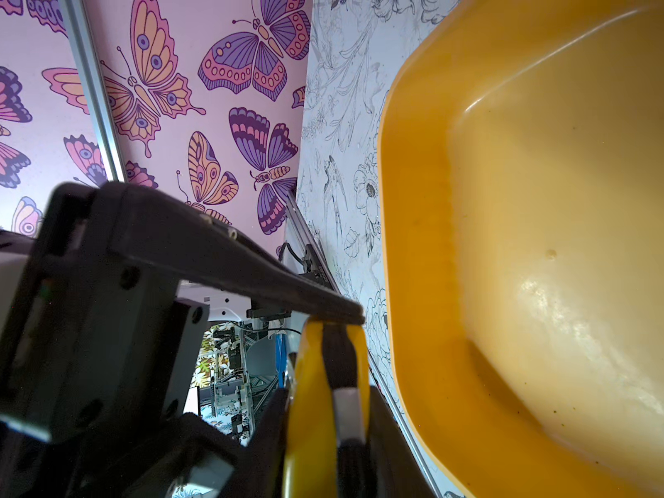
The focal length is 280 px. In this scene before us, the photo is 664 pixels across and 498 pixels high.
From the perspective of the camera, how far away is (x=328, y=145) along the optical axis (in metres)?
0.483

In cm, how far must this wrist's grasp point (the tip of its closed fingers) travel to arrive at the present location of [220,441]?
5.2

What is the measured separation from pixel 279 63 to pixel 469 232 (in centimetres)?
56.5

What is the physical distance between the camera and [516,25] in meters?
0.149

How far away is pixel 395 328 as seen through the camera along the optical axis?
8.62 inches

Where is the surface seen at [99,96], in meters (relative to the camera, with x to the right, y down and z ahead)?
(-0.430, -0.263, 0.500)

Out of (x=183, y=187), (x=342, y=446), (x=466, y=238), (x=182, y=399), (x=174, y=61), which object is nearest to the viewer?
(x=342, y=446)

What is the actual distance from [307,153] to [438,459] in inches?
20.92

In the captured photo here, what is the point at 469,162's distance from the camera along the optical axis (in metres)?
0.210

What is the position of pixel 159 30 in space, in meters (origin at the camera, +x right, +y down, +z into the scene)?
(-0.319, -0.375, 0.499)

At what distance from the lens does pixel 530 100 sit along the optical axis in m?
0.170

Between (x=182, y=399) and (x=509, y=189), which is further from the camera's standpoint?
(x=509, y=189)

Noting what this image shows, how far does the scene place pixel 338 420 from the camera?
71 mm

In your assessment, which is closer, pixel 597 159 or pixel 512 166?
pixel 597 159

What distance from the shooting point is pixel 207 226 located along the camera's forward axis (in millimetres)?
67

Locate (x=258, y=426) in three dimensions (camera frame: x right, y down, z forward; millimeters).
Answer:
(-20, 44, 75)

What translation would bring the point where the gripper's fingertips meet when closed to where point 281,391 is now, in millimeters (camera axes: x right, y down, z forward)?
(-14, -6, -5)

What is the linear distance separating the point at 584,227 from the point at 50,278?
21.8cm

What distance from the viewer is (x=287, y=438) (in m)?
0.073

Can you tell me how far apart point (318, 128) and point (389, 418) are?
511mm

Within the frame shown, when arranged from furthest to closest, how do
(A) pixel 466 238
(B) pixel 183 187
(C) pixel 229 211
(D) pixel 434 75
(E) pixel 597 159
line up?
(C) pixel 229 211, (B) pixel 183 187, (A) pixel 466 238, (D) pixel 434 75, (E) pixel 597 159

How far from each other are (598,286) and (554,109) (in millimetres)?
93

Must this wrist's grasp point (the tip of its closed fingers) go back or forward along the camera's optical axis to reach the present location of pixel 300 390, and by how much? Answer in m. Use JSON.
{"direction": "back", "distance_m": 0.018}

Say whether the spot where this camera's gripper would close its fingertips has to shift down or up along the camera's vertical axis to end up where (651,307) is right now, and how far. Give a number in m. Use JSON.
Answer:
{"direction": "up", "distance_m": 0.024}

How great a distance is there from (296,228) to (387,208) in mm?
517

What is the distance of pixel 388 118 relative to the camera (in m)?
0.203

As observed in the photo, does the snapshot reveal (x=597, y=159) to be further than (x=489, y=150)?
No
